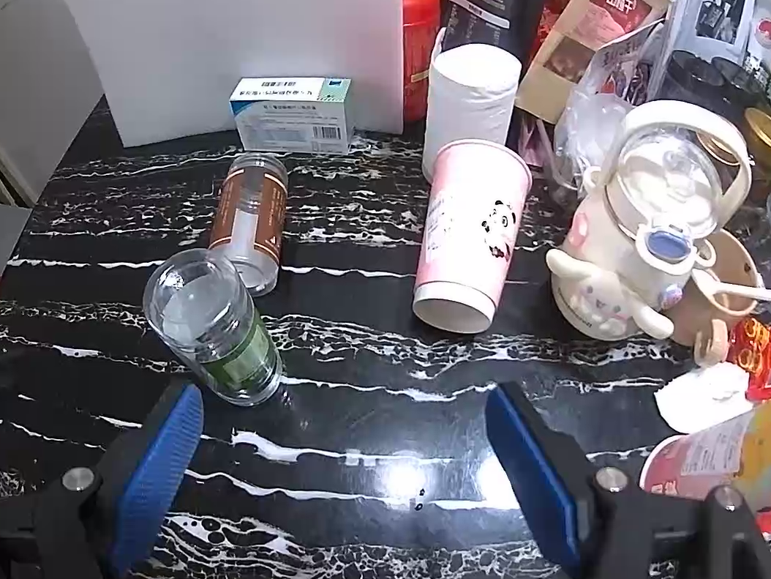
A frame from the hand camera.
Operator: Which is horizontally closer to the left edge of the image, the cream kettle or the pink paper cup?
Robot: The pink paper cup
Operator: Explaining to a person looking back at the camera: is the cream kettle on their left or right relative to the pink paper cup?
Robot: Left
